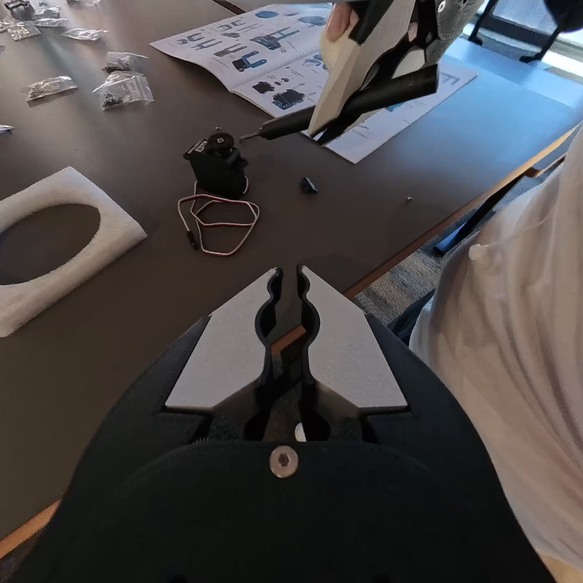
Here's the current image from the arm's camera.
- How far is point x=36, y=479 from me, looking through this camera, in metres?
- About 0.132m.
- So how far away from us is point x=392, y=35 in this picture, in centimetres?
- About 17.2cm.
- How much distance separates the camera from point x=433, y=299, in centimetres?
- About 23.4cm.
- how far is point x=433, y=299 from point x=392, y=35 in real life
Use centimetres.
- About 20.9cm.
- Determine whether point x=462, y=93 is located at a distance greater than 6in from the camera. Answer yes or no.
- Yes.
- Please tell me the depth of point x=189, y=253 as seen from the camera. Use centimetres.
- About 20.1cm.
